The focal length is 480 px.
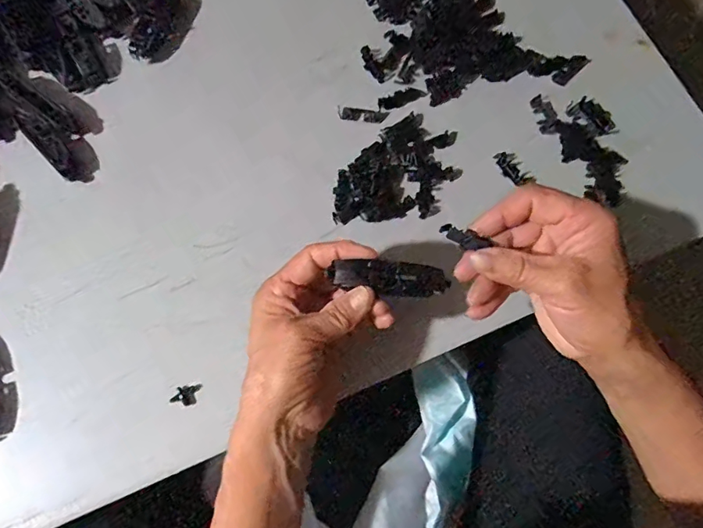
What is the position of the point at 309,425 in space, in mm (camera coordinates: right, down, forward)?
(-25, 98, 291)

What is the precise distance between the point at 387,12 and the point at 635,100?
0.788 ft

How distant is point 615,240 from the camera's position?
275 mm

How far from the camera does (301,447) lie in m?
0.29

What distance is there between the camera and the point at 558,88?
1.359 ft

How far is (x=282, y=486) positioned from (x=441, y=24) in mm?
389

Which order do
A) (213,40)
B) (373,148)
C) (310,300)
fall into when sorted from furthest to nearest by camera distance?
(213,40) → (373,148) → (310,300)

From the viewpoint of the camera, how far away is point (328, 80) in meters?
0.42

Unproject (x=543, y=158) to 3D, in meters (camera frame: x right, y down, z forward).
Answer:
(0.160, -0.088, 0.400)

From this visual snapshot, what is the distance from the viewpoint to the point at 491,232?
30.1 cm

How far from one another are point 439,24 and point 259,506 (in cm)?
40.2

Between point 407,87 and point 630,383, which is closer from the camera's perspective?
point 630,383

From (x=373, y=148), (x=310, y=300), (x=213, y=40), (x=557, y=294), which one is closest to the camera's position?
(x=557, y=294)

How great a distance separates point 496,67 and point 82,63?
356 mm

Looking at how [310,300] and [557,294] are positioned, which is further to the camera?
[310,300]

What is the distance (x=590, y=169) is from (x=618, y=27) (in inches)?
5.73

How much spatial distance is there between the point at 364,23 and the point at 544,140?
190mm

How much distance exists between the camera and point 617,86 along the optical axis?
17.54 inches

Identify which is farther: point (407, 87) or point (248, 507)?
point (407, 87)

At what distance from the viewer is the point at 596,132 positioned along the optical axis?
1.315 feet

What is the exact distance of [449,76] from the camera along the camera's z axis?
41.1cm

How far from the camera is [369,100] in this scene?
0.41 meters

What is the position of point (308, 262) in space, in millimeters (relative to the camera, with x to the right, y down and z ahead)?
(-28, -1, 310)
